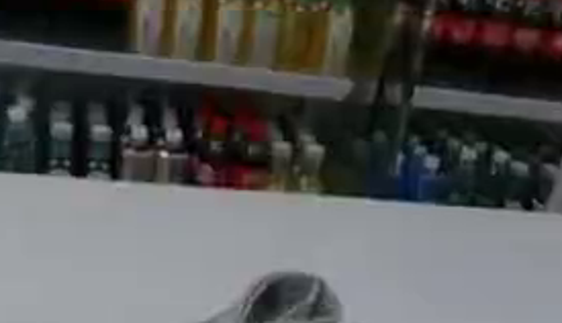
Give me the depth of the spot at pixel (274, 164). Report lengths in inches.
54.3 in.
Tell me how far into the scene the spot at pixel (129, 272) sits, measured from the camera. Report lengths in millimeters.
About 417 mm.
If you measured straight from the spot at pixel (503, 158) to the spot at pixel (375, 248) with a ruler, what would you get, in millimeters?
Looks like 1088 mm.
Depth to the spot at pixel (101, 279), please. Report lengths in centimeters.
Around 40.3 cm.
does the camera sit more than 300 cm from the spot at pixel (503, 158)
Nope
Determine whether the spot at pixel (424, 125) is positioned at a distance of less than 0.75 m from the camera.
Nope
